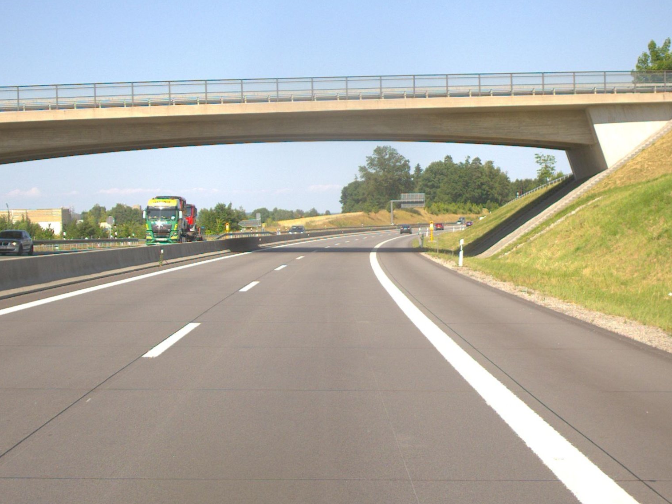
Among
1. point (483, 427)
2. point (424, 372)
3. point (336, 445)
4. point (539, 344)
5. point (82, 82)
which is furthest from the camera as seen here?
point (82, 82)

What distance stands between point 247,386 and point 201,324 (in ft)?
29.3

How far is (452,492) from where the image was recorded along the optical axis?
8.65m

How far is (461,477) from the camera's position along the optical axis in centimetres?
923

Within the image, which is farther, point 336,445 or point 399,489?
point 336,445

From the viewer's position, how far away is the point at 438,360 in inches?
680

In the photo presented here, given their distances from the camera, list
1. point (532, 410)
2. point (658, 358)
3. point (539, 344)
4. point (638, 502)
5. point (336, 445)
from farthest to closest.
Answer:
point (539, 344), point (658, 358), point (532, 410), point (336, 445), point (638, 502)

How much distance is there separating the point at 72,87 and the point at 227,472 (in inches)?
2764

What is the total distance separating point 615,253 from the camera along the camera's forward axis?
53.2 m

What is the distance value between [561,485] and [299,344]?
10304 mm

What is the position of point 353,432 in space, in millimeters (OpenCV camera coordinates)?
(127, 1321, 11185)

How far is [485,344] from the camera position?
19.6m

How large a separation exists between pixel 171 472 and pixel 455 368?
7.21m

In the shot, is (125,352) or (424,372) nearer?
(424,372)

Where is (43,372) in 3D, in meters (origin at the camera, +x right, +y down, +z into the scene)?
(-2.98, 1.21, 15.48)

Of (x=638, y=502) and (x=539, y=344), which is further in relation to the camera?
(x=539, y=344)

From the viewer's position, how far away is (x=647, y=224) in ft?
177

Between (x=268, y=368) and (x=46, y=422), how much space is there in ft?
15.7

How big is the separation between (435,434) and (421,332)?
10606 mm

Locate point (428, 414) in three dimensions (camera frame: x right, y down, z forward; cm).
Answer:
(75, 131, 1232)

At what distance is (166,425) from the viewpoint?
11.5m

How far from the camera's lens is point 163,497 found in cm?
846

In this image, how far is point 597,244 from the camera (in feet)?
193
